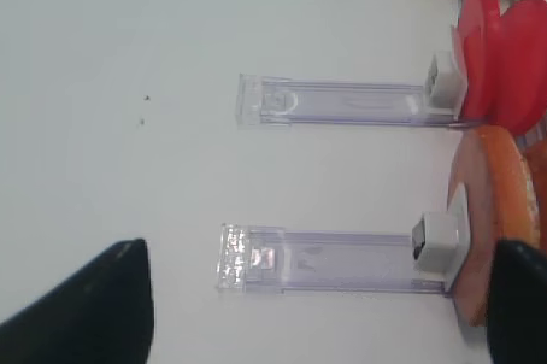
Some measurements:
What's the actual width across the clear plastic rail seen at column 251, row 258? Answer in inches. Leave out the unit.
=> 1.3
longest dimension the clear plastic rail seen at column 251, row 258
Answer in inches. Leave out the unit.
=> 4.3
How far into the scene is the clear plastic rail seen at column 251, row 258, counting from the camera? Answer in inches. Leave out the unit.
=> 13.1
